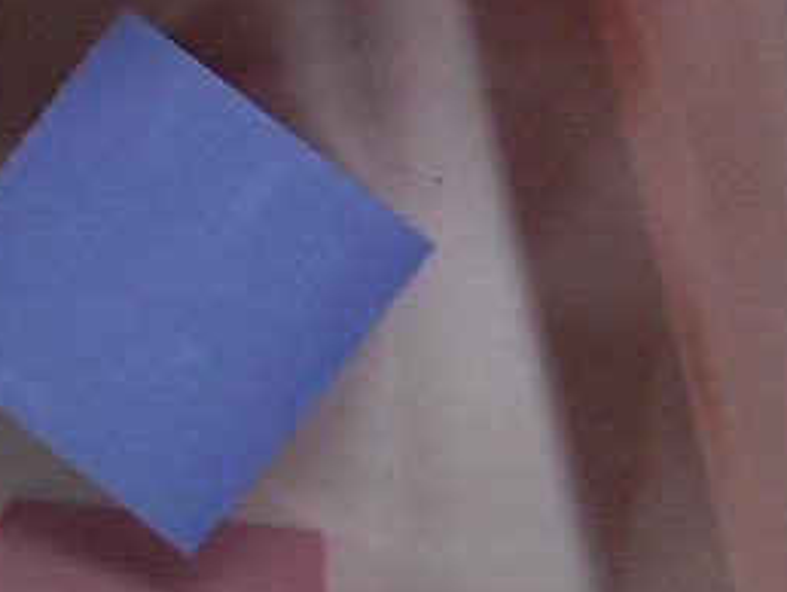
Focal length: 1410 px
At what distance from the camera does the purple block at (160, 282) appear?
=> Approximately 0.22 m
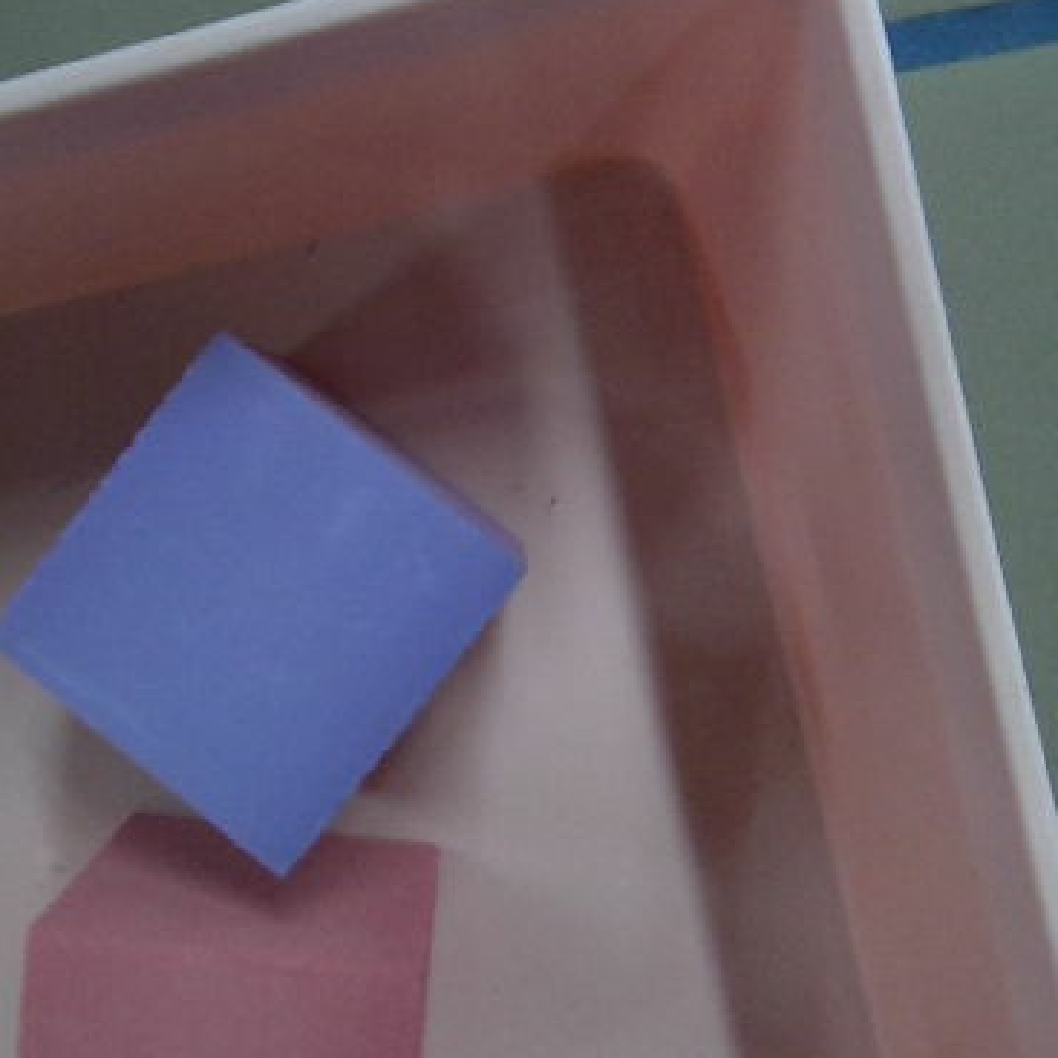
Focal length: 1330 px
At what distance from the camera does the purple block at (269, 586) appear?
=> Approximately 0.21 m
